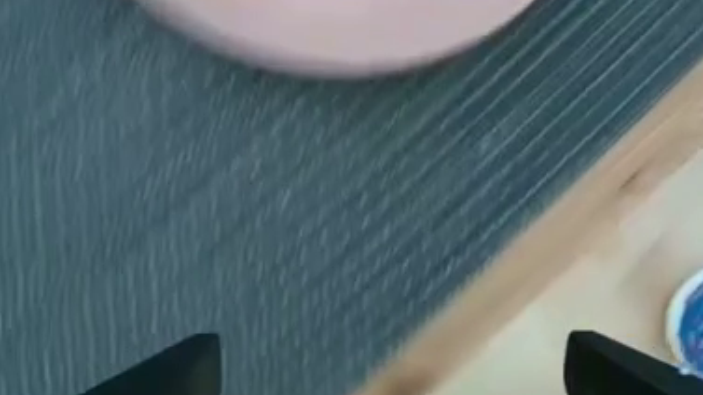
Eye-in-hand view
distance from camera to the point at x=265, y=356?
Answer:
Roughly 8.8 inches.
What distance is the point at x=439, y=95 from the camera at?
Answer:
Roughly 9.4 inches.
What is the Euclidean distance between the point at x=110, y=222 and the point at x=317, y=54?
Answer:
Roughly 3.8 inches.
